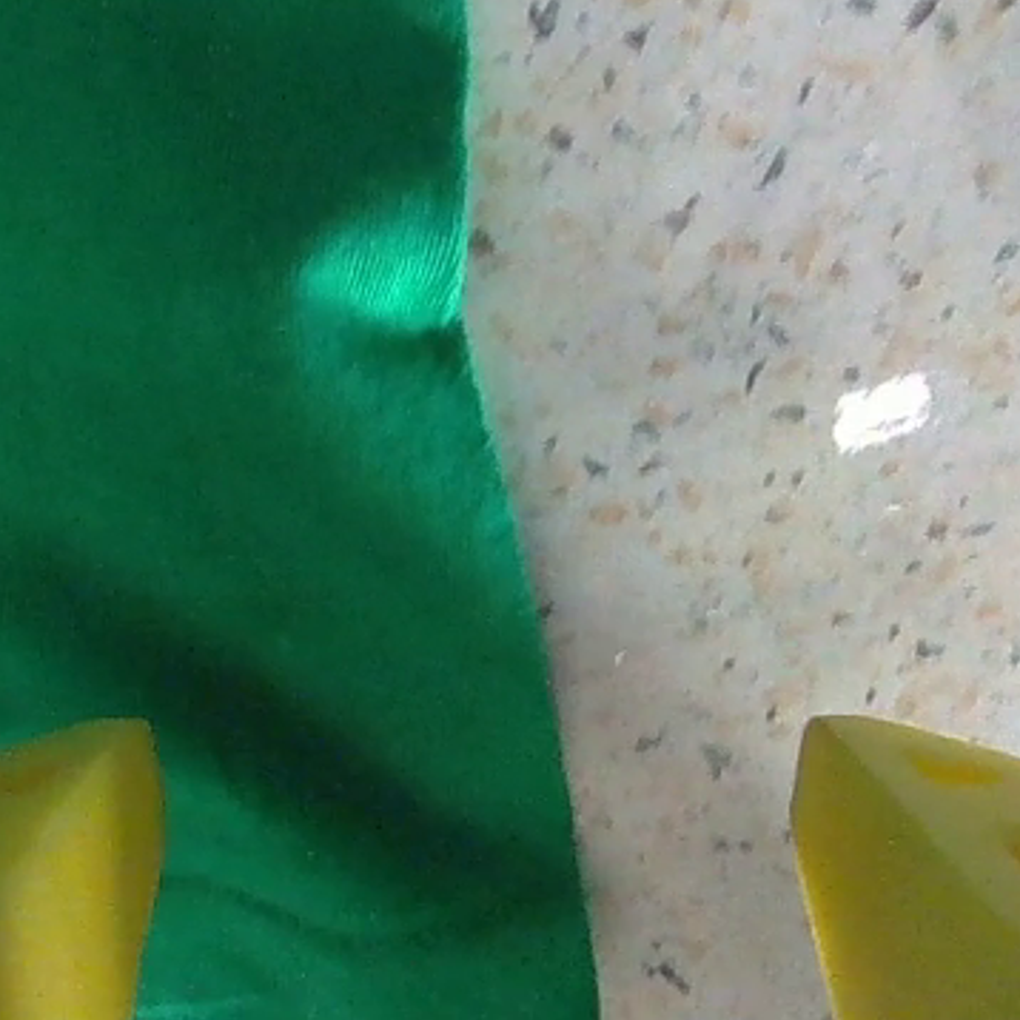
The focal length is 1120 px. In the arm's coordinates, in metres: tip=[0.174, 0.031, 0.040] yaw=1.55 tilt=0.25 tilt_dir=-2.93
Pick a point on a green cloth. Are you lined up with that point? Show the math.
Green cloth: pixel (9, 386)
Going straight down, the gripper lands at: (492, 609)
Gap right in the picture ≈ -0.053 m
Gap up in the picture ≈ 0.026 m
Picture right, in the arm's axes = (cos(yaw), sin(yaw)) = (cos(1.55), sin(1.55)) = (0.021, 1.000)
Picture up, in the arm's axes = (-sin(yaw), cos(yaw)) = (-1.000, 0.021)
Move = gap right × picture right + gap up × picture up = -0.053 × (0.021, 1.000) + 0.026 × (-1.000, 0.021) = (-0.027, -0.052) m
New position = tip + move = (0.174, 0.031) + (-0.027, -0.052) = (0.147, -0.021) m
Distance to move = √((-0.027)² + (-0.052)²) = 0.059 m
Lined up (within 0.02 m)? 0.059 ≥ 0.02, so no
